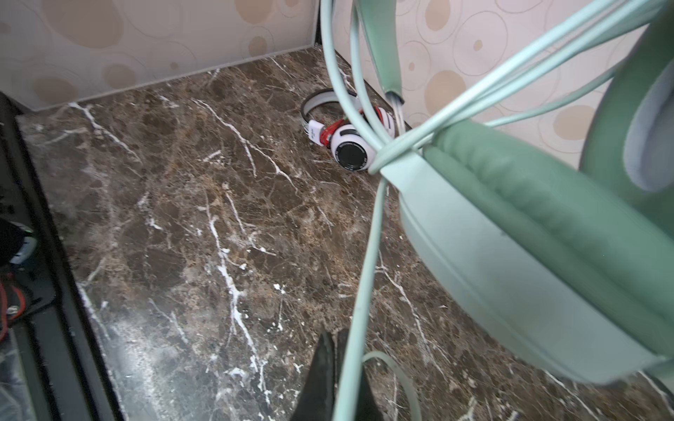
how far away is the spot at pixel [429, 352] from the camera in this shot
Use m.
0.385 m
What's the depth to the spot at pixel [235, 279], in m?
0.371 m
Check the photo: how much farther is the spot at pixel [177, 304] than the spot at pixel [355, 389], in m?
0.278 m
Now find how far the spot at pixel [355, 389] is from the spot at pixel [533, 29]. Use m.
0.580 m
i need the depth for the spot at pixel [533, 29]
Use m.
0.404 m
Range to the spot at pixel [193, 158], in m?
0.451 m
